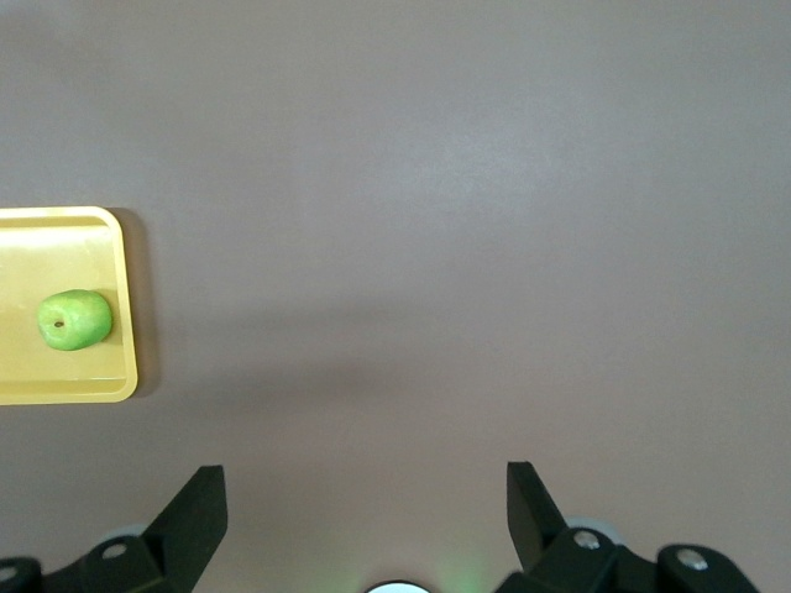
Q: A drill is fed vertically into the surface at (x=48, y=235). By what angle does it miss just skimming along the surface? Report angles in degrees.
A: 89°
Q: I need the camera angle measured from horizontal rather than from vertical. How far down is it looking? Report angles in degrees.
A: 81°
